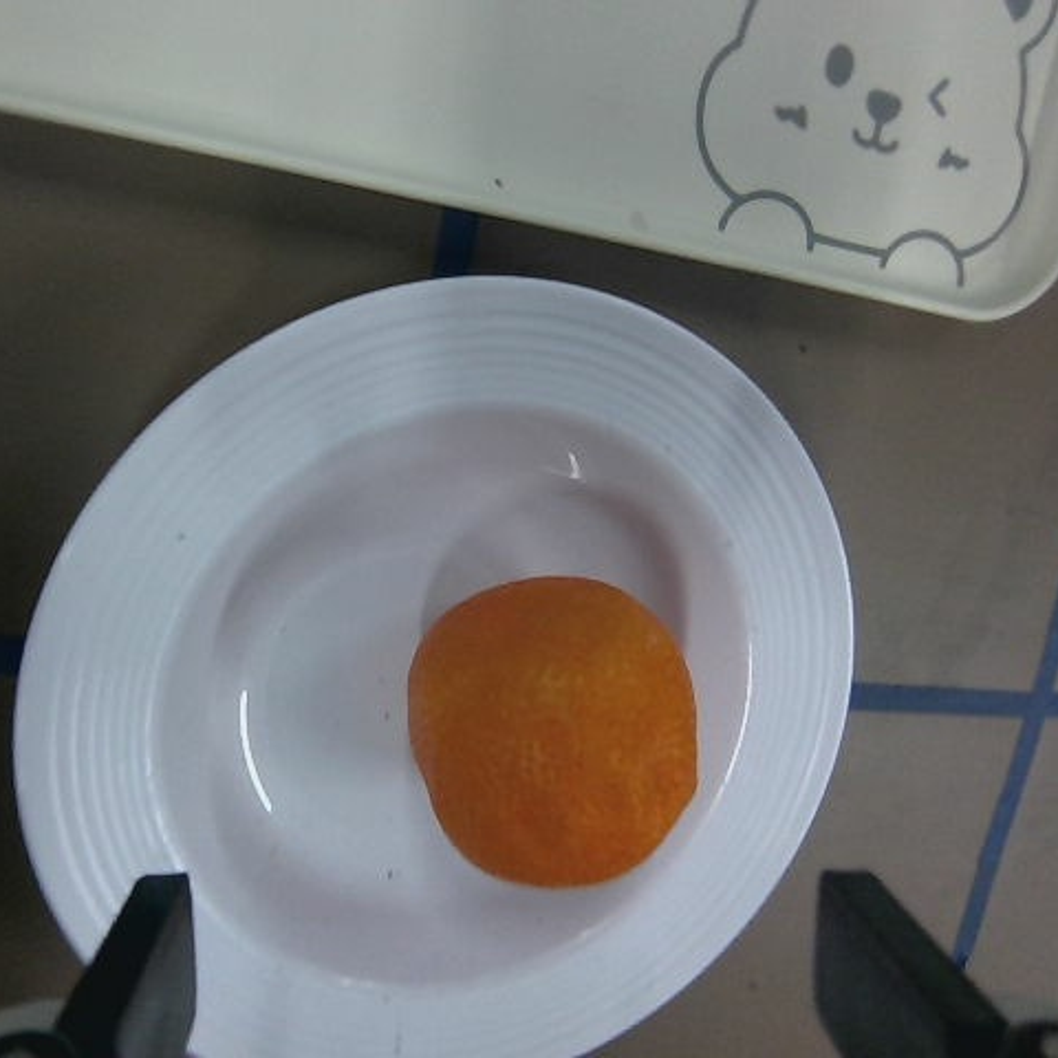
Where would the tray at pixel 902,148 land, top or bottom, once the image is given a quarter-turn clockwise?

bottom

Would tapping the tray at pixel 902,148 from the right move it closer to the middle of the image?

yes

